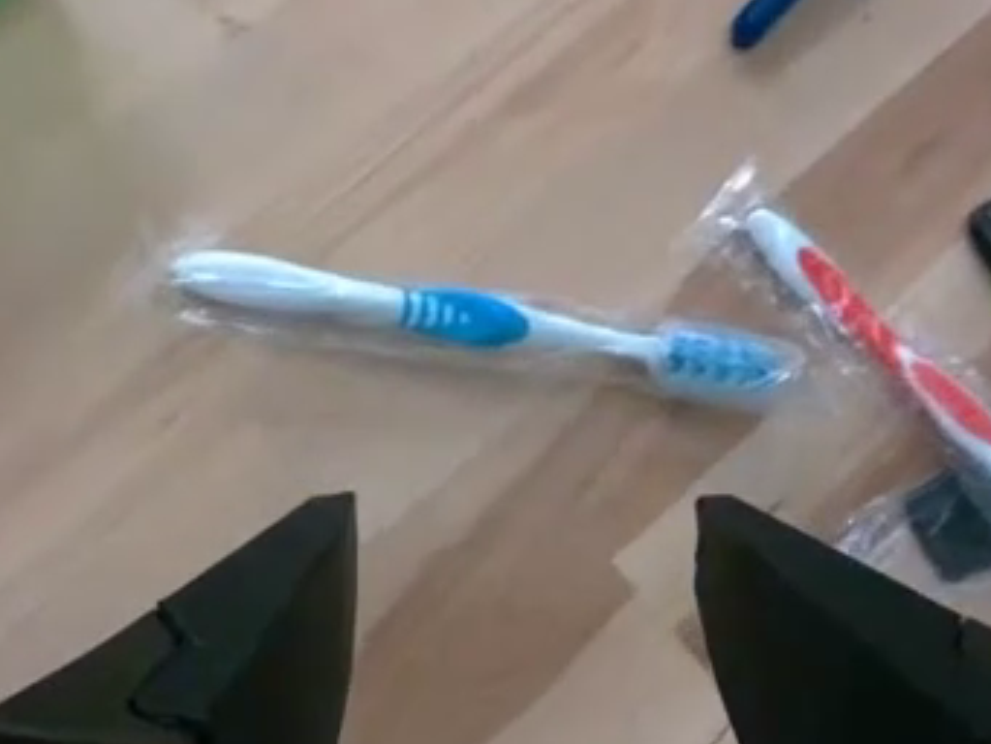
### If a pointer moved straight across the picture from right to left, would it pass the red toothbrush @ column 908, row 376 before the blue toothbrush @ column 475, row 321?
yes

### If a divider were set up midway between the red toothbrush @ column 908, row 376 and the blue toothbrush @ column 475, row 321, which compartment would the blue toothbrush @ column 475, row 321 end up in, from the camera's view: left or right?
left

